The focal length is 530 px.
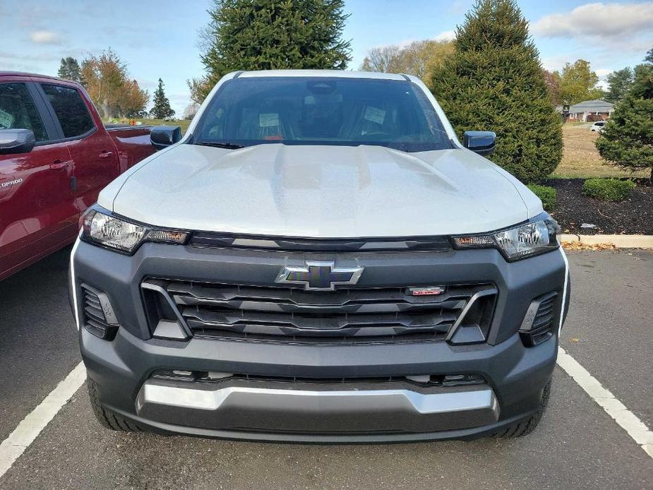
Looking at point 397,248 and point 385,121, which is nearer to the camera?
point 397,248

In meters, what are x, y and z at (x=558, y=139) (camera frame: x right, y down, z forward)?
(3.84, -1.75, 8.84)

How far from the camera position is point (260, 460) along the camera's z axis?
2.45m

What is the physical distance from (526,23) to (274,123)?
23.9 ft

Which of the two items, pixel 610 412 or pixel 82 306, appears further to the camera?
pixel 610 412

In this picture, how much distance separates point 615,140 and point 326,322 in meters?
9.65

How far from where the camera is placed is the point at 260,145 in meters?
3.06

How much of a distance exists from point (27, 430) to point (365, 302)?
192cm

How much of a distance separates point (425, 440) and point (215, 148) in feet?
6.44

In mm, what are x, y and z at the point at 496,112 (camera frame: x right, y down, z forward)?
(2744, -2135, 8617)

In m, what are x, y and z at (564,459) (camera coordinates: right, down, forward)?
(1.11, 1.00, 2.50)

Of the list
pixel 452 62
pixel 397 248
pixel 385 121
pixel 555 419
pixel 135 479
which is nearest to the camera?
pixel 397 248

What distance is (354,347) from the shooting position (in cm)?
195

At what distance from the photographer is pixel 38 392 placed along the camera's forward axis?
9.95 ft

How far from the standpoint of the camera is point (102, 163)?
201 inches

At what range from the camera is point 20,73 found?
14.1 feet

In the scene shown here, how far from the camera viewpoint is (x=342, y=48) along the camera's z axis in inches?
420

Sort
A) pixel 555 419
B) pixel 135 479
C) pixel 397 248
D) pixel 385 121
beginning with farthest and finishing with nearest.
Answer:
pixel 385 121
pixel 555 419
pixel 135 479
pixel 397 248

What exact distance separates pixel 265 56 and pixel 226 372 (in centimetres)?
898

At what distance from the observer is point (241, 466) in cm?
241

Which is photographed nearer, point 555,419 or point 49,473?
point 49,473

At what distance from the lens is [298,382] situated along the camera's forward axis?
6.35 ft

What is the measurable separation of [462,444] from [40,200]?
3404 mm
